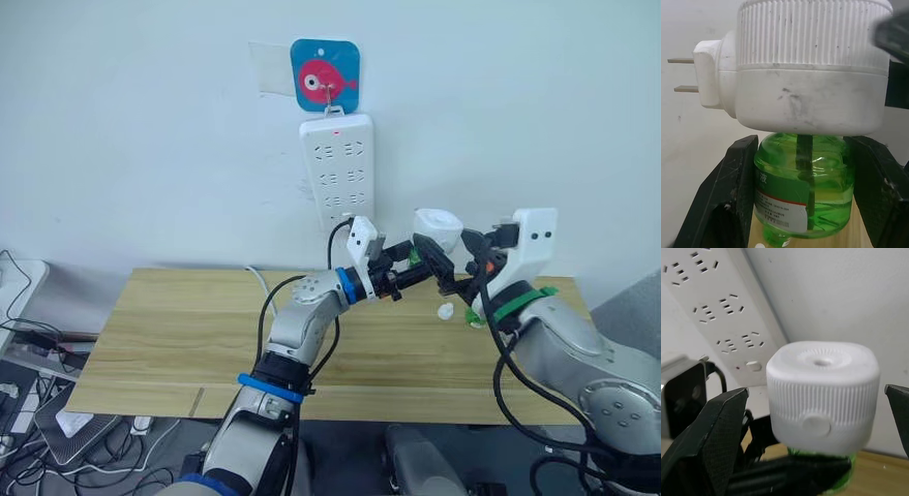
### Which of these is closer to the viewer: the heater seen at <823, 395> or the point at <661, 433>?
heater seen at <823, 395>

### how far between the heater seen at <823, 395> and the point at <903, 413>
Measure in metres. Digits only.
0.035

### Roughly how far is the point at <723, 341> from the point at <661, 433> in the actual scene? Measure in metres. Digits only.
0.139

### Any idea how far the point at <837, 302> is from the point at <777, 486>? Measure in metres. Digits only.
0.157

### For this image, determine the depth of the point at <728, 359>. Measure in metres. Digits only.
0.258

### Not the pixel distance, the real one: how far is the point at <902, 377> from the point at <728, 359>? Measure in metres. Digits only.
0.203

### quick q: the point at <902, 377> farther from cam than the point at <723, 341>? (Y/N)
N

